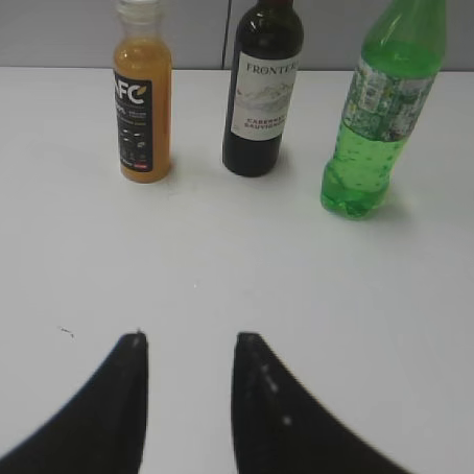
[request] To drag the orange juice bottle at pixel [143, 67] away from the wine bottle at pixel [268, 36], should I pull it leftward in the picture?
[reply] yes
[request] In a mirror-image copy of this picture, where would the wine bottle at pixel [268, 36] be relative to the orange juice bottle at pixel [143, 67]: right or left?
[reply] left
